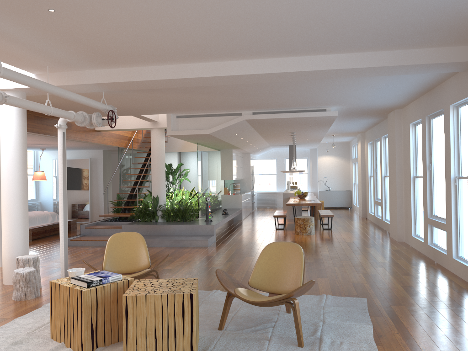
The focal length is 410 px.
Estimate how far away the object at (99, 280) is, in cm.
349.4
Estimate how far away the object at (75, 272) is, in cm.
361.4
